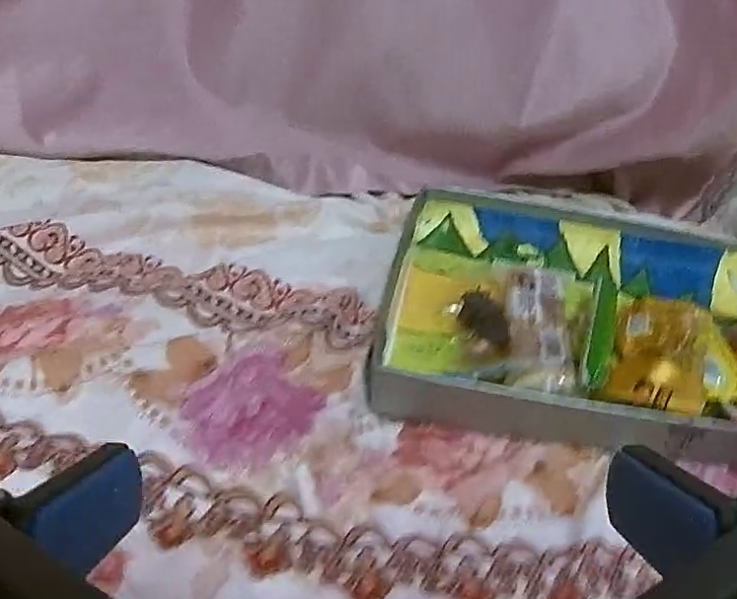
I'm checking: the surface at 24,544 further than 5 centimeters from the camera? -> yep
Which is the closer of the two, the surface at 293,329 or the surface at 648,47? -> surface at 293,329
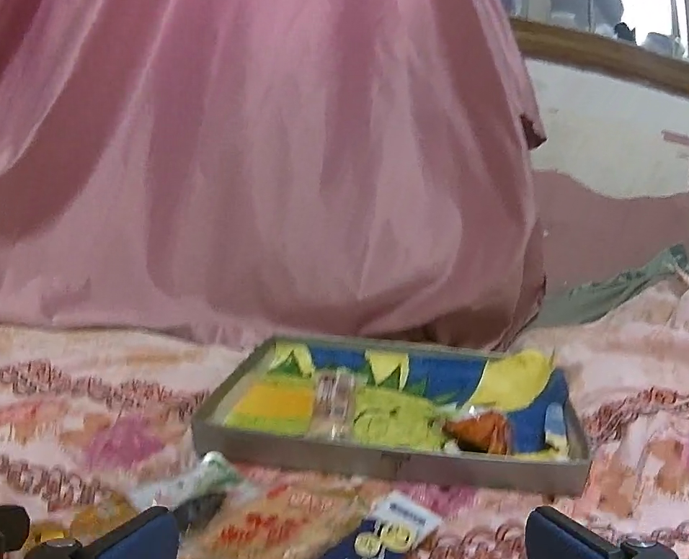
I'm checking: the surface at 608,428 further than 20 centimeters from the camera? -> yep
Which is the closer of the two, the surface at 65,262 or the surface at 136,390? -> surface at 136,390
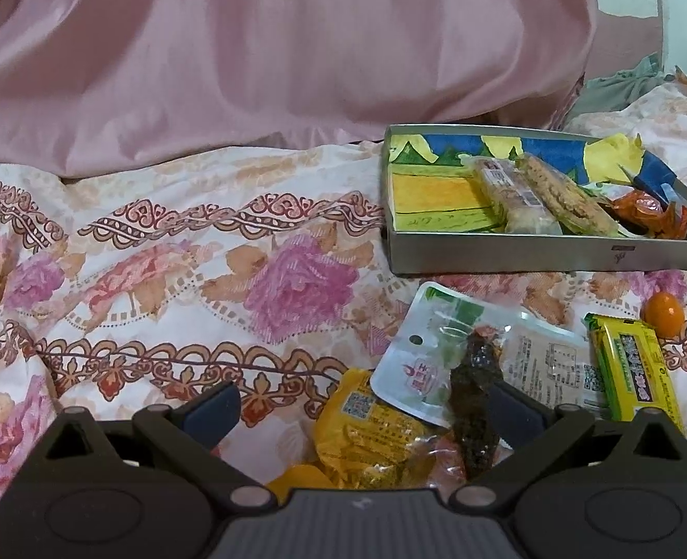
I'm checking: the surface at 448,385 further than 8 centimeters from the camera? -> yep
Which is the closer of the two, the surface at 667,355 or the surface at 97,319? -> surface at 667,355
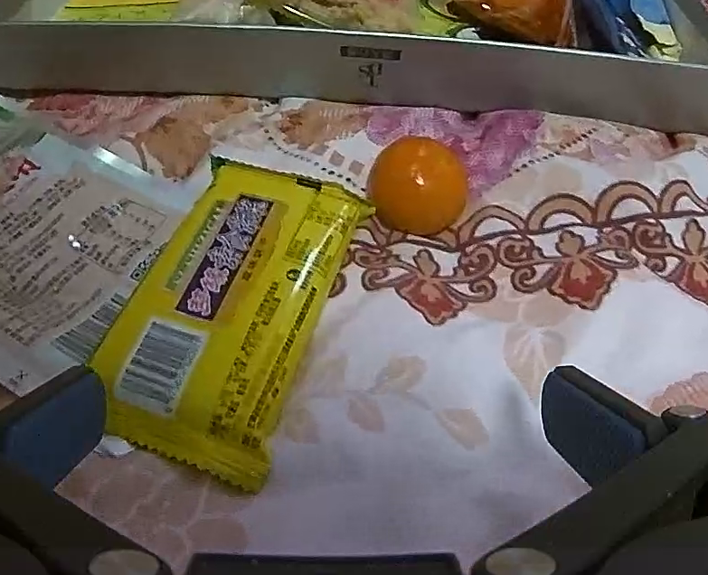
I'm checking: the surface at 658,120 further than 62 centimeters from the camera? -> nope
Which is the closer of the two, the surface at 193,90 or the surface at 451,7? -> surface at 193,90
